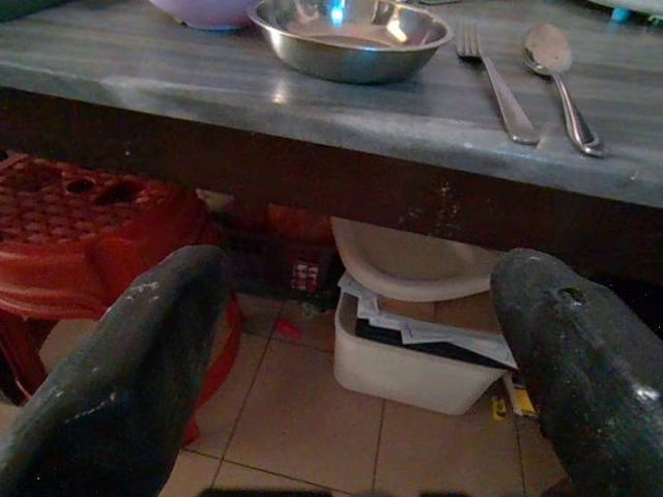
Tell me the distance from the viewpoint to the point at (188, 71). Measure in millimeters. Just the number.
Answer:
272
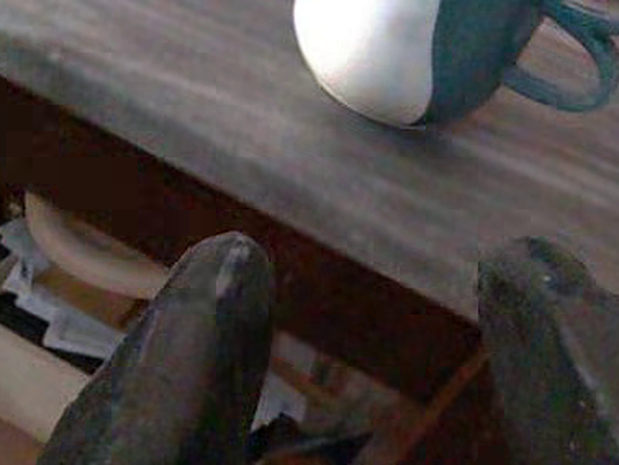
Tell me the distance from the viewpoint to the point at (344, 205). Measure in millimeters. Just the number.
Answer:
190
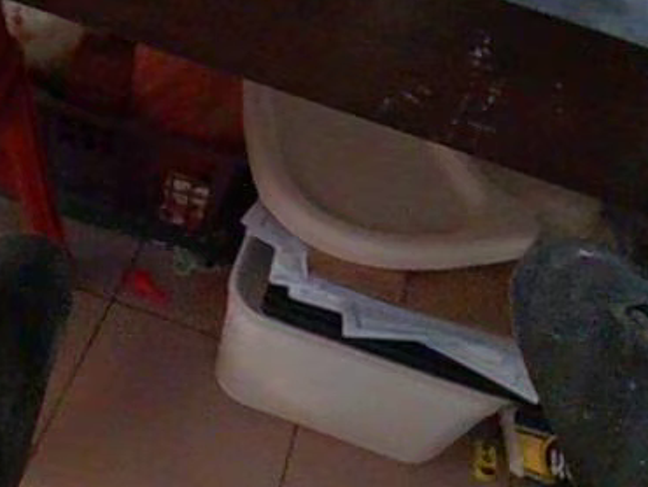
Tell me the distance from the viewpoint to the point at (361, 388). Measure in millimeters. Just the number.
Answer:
758
